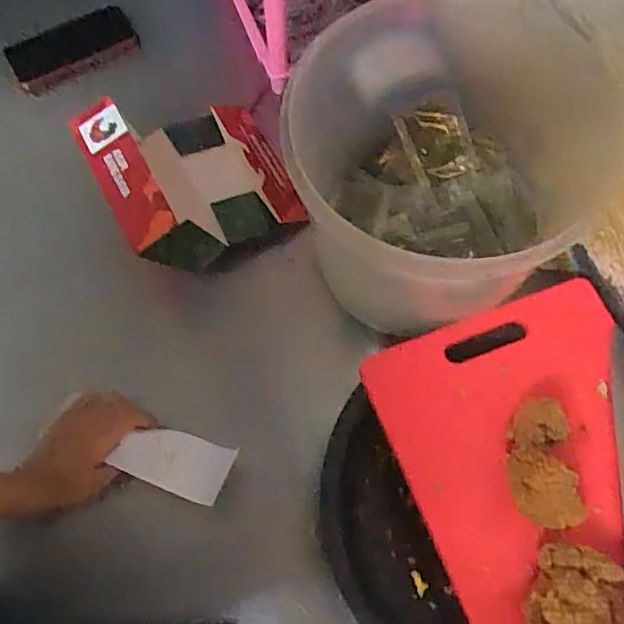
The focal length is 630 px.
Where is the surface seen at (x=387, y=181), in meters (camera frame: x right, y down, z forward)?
(0.082, -0.141, 0.686)

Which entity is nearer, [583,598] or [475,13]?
[583,598]

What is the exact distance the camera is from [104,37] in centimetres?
84.5

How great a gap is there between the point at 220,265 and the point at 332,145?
0.179 m

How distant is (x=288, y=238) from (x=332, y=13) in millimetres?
242

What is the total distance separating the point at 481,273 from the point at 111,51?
64.3cm

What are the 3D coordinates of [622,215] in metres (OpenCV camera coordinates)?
(0.276, -0.086, 0.561)

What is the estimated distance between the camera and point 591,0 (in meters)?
0.510

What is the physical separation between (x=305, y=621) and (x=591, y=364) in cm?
36.0

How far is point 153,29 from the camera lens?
103.7 cm

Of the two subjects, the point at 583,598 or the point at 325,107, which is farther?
the point at 325,107

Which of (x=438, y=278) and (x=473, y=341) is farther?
(x=473, y=341)

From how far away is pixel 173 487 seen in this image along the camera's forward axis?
1.935 feet

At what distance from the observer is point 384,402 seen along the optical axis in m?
0.579

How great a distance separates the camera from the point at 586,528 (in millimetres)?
552

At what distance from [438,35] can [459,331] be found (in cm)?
31.4

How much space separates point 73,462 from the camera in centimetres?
59.3

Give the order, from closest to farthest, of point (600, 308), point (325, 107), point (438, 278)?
point (438, 278) < point (600, 308) < point (325, 107)

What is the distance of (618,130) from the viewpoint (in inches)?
21.86

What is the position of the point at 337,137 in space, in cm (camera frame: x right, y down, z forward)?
(2.7, -19.0, 68.7)

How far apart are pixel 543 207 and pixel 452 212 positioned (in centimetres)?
9.1

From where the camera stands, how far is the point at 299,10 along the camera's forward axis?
2.144ft

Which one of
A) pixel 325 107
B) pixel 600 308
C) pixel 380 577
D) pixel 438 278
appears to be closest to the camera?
pixel 438 278
